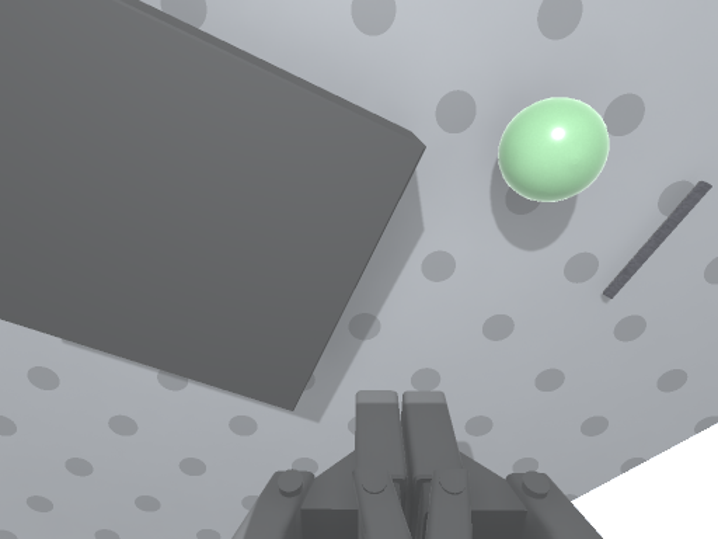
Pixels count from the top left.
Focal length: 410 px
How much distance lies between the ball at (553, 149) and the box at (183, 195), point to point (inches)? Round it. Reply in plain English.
The distance is about 5 inches.
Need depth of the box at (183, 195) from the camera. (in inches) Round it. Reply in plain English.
Approximately 6 inches.
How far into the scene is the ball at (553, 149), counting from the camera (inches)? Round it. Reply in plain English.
It's about 6 inches away.
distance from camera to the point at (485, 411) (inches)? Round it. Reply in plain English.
Approximately 10 inches.
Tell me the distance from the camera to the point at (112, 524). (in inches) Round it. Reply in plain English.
11 inches, roughly.
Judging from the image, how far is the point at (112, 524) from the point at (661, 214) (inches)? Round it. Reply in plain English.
It's about 15 inches.
